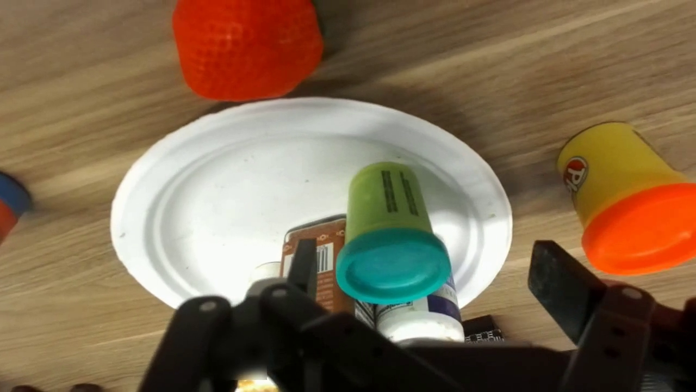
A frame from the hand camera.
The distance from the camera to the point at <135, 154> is 20 cm.
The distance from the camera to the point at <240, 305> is 12 cm.
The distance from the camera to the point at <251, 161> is 20 cm.
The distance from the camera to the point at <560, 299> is 14 cm.
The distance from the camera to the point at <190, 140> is 16 cm.
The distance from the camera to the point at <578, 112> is 18 cm.
